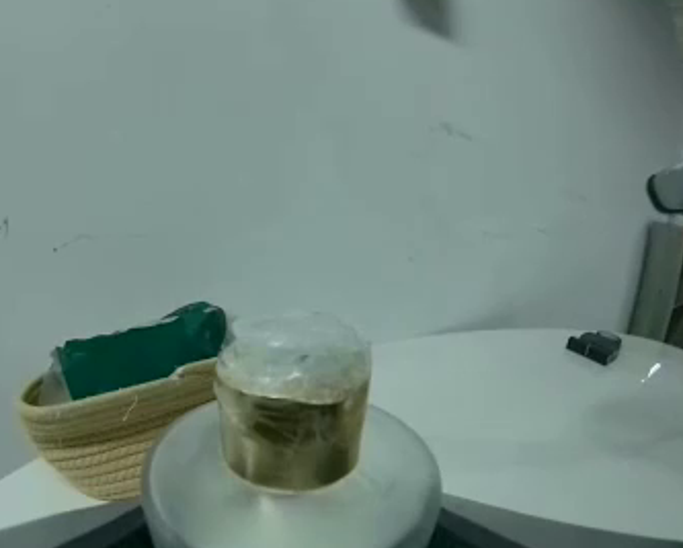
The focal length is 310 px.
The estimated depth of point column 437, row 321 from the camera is 20.4 in.
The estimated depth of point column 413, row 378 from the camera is 14.2 in.
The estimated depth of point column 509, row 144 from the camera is 20.9 in.
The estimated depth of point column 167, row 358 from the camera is 7.7 in.
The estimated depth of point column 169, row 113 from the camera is 11.7 in.
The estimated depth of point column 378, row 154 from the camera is 16.5 in.
